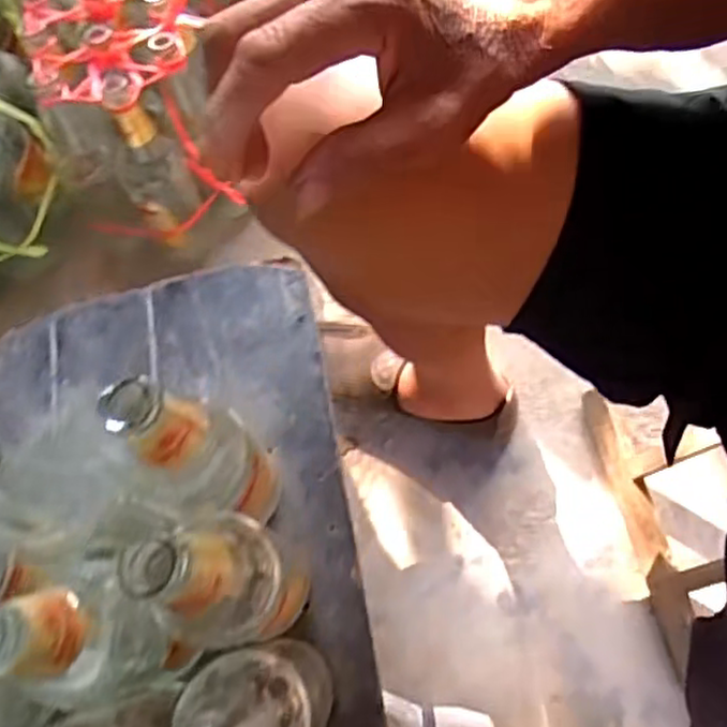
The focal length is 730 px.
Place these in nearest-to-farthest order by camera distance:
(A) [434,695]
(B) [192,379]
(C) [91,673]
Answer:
(C) [91,673] → (B) [192,379] → (A) [434,695]

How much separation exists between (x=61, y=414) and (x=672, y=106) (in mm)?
524

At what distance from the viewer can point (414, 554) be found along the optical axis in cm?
80.4

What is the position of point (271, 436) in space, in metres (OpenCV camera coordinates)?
(-0.069, 0.054, 0.614)

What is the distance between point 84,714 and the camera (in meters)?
0.425

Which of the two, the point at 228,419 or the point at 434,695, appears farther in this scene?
the point at 434,695

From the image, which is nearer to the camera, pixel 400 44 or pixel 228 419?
pixel 400 44

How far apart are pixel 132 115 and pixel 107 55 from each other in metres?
0.068

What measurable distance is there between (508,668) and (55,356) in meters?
0.517

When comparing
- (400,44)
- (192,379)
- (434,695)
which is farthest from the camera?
(434,695)

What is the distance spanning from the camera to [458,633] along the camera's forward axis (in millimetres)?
784

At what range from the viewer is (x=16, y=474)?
0.628m

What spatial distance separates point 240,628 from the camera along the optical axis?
0.439 metres

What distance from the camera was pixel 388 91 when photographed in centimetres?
27.9

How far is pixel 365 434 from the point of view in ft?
2.794

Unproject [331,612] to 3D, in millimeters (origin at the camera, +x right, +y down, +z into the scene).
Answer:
(-19, 175, 573)

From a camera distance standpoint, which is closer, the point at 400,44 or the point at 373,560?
the point at 400,44

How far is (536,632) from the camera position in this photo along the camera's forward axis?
0.775 metres

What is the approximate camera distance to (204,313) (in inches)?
25.91

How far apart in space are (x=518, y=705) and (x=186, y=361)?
457 mm

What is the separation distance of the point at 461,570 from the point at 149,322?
1.333 feet

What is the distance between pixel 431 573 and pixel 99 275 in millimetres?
529

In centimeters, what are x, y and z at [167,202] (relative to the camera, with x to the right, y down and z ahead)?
(-21.0, -17.9, 81.1)
